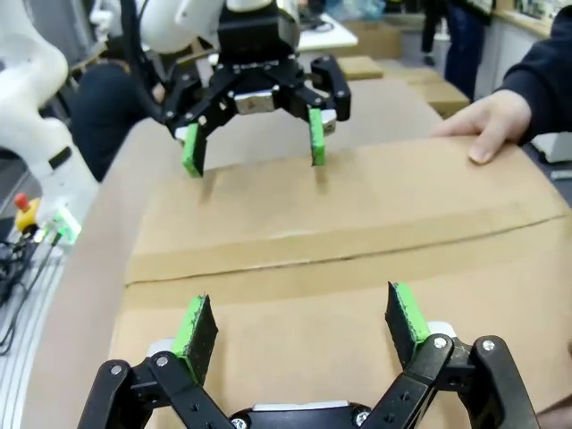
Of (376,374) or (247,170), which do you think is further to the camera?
(247,170)

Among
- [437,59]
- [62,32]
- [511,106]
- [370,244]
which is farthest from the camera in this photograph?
[62,32]

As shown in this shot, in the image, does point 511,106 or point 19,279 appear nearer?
point 511,106

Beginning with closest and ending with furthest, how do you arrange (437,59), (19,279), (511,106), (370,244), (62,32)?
(370,244) < (511,106) < (19,279) < (437,59) < (62,32)

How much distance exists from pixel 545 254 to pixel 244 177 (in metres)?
0.237

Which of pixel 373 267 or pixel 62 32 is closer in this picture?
pixel 373 267

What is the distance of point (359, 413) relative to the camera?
75mm

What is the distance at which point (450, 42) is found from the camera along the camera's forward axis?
176.3 centimetres

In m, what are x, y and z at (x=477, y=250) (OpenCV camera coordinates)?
(0.121, 0.018, 0.182)

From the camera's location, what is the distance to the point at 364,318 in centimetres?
16.3

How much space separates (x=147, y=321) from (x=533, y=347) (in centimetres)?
22.0

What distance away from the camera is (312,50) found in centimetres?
121.9

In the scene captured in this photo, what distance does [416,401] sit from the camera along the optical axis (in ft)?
0.235

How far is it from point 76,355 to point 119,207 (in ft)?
0.771

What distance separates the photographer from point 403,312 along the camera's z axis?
11.1 centimetres

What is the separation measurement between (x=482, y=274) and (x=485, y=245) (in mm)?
25

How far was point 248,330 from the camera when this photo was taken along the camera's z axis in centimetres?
16.7

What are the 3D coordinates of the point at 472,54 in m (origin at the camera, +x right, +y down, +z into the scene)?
(1.218, -1.099, 1.708)

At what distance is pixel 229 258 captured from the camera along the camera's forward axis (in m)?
0.206

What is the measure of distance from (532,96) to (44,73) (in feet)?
2.446

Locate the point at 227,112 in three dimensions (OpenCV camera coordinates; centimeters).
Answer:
(-5.0, -9.1, 25.7)

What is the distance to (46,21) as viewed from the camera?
2773 millimetres

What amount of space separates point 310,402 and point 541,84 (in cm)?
35.3
